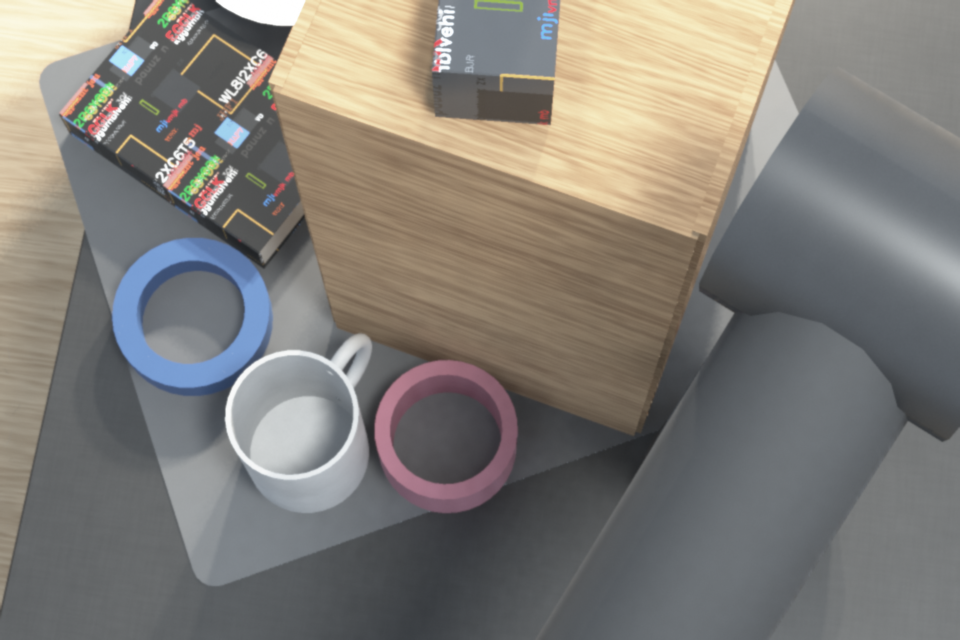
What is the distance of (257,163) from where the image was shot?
1341 mm

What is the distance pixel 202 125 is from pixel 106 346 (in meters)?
0.17

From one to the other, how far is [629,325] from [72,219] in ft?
3.98

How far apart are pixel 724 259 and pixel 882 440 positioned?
95 millimetres

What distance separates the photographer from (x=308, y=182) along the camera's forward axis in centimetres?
105.9

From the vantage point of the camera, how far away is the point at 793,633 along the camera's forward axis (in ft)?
4.20

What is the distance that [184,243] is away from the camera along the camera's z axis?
1336mm

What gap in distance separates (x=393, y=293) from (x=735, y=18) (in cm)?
34.1

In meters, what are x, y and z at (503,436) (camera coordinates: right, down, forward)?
(0.016, 0.078, 1.270)

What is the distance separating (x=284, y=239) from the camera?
1.36 meters

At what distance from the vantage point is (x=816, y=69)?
140.0 centimetres

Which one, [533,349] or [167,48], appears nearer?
[533,349]

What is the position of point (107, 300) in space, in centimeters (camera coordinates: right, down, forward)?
(-26.7, -1.4, 134.9)

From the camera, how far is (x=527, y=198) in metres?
0.95

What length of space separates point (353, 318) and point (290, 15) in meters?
0.25

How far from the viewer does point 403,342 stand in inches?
51.65

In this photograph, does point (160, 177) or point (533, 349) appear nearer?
point (533, 349)

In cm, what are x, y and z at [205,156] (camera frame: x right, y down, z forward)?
(-19.5, -11.6, 134.3)

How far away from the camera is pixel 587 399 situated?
50.14 inches

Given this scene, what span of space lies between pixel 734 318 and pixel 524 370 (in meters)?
0.52
